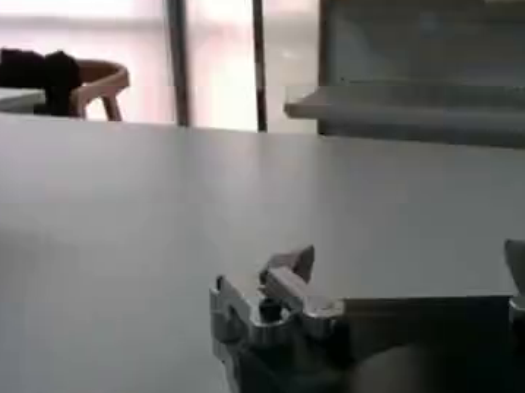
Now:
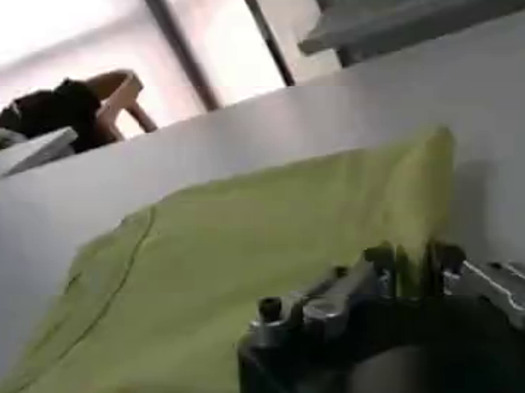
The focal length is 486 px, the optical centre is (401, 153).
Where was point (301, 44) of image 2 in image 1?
[289, 105]
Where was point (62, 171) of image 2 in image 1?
[17, 125]
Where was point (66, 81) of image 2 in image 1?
[59, 52]
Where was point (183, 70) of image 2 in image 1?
[172, 87]
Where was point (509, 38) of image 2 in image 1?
[455, 162]
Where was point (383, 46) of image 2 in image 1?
[361, 136]
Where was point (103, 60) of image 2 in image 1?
[102, 48]
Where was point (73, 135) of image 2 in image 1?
[41, 99]
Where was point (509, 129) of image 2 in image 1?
[416, 227]
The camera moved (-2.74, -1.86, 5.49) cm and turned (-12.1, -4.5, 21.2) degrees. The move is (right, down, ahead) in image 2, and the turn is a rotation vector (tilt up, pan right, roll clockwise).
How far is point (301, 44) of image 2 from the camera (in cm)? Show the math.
Match in image 1: (289, 105)
Lens distortion: small
Corrected for the turn = (289, 105) rotated by (12.1, 4.5, -21.2) degrees = (296, 40)
Shift in x = 296 - 301 = -5 px, too small to triangulate
Depth ≈ 116.2 cm
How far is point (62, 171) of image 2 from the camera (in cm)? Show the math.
Match in image 1: (17, 125)
Lens distortion: too large to triangulate
Depth ≈ 67.1 cm
